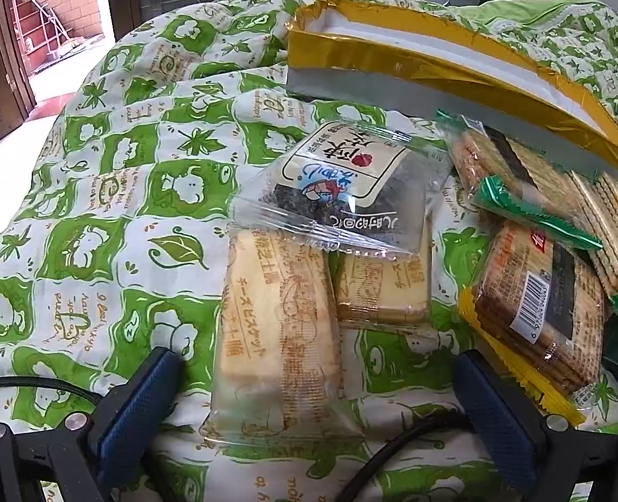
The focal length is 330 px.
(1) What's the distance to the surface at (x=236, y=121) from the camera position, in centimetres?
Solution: 17.9
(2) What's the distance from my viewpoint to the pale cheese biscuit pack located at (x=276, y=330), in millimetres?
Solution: 97
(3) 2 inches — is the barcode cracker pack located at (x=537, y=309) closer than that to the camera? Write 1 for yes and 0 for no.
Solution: 0
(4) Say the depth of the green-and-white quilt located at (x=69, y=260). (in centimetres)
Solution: 11.5
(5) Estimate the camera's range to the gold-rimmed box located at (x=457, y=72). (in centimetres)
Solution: 15.9
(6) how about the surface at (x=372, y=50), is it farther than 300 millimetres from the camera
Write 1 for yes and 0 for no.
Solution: 0
